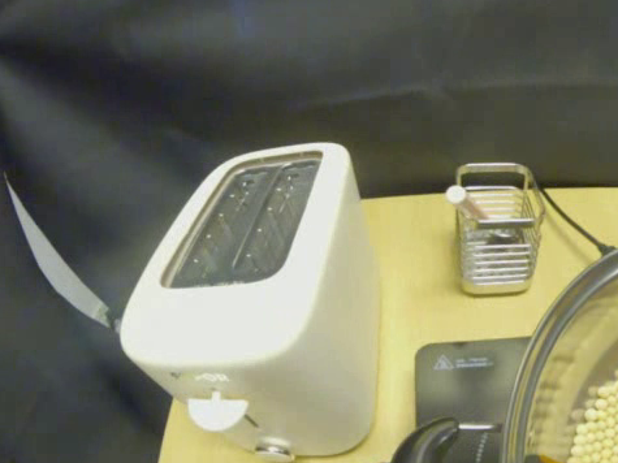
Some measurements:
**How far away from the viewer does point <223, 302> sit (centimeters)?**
The depth is 20.0 centimetres.

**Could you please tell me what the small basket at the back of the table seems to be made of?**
Shiny metal wire

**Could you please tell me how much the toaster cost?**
Can't tell from the photo

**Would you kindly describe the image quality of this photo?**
The photo is a little soft and grainy, though the main objects are still easy to make out.

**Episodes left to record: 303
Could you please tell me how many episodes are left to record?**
There are 303 episodes left to record.

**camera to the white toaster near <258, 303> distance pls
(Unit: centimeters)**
I'd say 19.4 centimetres.

